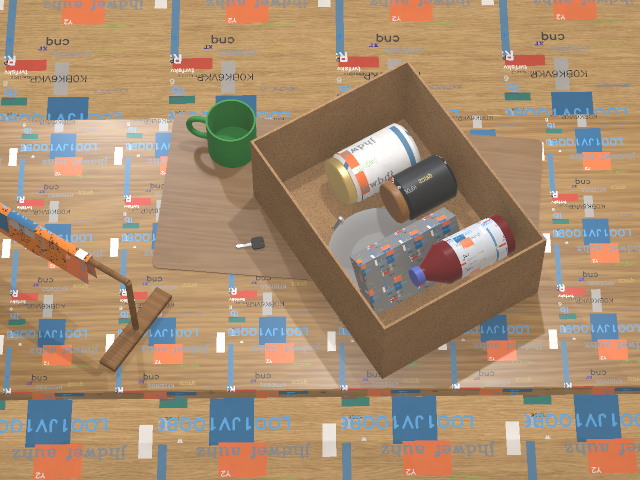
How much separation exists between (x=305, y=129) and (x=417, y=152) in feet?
0.629

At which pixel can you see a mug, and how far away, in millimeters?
[227,132], 3658 millimeters

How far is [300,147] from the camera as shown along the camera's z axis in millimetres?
3550

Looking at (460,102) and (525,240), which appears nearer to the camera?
(525,240)

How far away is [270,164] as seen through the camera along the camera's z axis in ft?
11.610

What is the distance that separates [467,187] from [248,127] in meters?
0.390

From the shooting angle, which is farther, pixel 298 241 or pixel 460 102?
pixel 460 102

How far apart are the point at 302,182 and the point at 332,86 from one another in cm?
126.9

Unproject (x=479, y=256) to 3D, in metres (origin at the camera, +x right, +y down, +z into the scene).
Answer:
(0.252, 0.026, 3.399)

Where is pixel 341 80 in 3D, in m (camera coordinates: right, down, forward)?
(0.048, -0.360, 4.859)

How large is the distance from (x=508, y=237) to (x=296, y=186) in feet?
1.301

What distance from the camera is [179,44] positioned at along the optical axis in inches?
193.35

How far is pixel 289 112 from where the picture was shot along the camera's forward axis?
4817 mm

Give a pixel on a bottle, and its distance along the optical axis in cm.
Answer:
(465, 252), 339.0 cm

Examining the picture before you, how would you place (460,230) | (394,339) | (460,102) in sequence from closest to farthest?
(394,339) → (460,230) → (460,102)

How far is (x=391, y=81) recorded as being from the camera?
11.636 feet

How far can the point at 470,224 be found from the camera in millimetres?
3566

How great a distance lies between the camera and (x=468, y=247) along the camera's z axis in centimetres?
339.3

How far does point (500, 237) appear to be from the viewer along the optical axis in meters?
3.411
